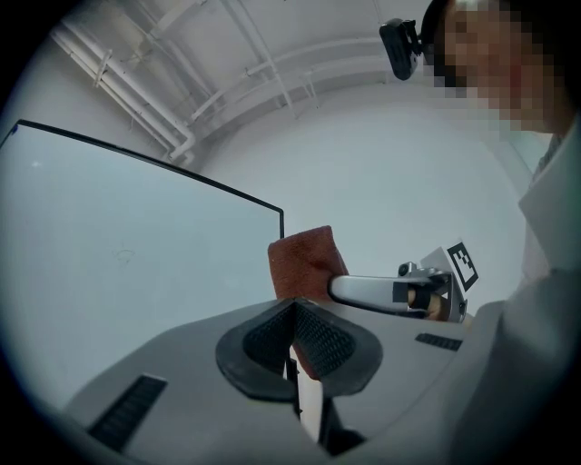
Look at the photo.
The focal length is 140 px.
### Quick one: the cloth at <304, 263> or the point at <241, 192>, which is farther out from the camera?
Farther: the point at <241, 192>

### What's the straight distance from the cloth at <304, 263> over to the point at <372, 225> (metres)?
~0.627m

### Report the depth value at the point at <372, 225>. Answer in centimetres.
Roughly 61.7cm.

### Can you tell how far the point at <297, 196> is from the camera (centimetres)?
84.7cm, roughly.

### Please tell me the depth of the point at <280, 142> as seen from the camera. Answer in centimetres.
Somewhere near 115.3cm.

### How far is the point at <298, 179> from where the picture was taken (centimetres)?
Depth: 89.8cm.

